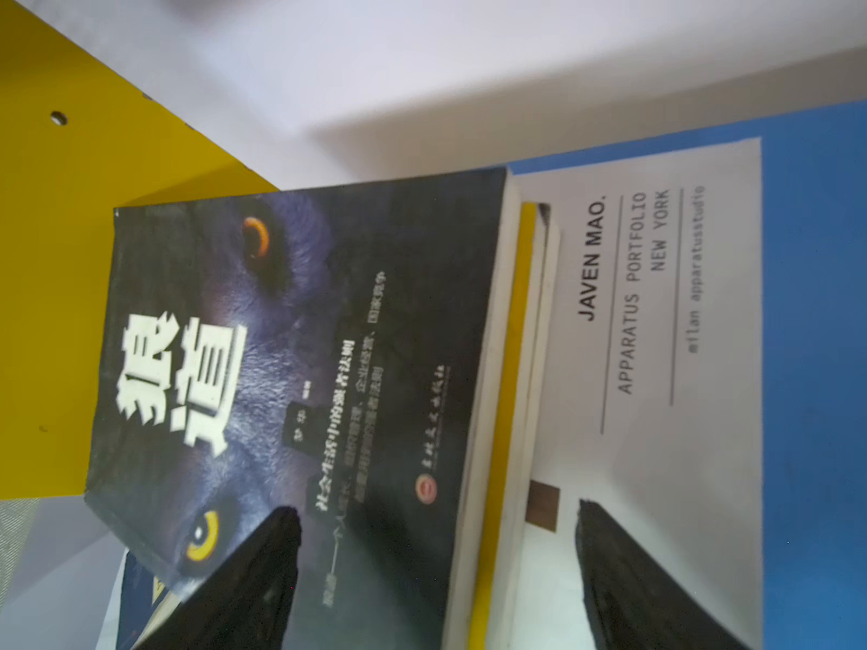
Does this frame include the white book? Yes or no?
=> Yes
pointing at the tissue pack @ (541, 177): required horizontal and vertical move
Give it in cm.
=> I can't answer that: there isn't a tissue pack in the photo.
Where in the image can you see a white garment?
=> I can't find the white garment in this picture.
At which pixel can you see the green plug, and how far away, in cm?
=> I'd need a view that shows the green plug, and this one doesn't.
